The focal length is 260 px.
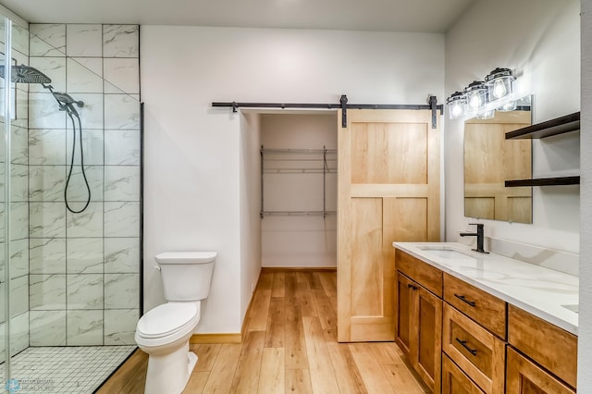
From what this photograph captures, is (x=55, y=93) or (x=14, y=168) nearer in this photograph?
(x=14, y=168)

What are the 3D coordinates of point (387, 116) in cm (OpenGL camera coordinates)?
(81, 71, -233)

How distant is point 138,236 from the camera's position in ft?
7.48

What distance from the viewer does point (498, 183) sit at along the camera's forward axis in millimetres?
1791

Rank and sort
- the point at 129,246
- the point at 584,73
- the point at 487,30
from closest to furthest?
the point at 584,73, the point at 487,30, the point at 129,246

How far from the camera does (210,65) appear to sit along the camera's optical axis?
231 centimetres

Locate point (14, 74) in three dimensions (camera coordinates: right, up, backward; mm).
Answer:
(-1802, 784, -1668)

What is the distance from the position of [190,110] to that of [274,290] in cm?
244

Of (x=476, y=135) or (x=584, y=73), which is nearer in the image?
(x=584, y=73)

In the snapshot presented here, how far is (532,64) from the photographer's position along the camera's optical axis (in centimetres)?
156

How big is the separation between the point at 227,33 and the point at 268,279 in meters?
3.15

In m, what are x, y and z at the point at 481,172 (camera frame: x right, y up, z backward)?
(1.39, 0.18, -1.95)

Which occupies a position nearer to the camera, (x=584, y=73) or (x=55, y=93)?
(x=584, y=73)

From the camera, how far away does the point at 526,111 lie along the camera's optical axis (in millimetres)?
1592

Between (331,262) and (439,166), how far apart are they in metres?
2.50

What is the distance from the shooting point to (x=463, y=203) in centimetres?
214

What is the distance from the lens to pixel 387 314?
231 cm

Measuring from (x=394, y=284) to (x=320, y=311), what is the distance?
985 mm

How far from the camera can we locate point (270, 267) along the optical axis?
4.27m

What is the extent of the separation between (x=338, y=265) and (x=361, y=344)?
2.29 ft

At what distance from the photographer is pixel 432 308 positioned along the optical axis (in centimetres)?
163

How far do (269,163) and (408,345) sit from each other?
3128 millimetres

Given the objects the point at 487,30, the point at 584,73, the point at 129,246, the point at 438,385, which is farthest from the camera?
the point at 129,246
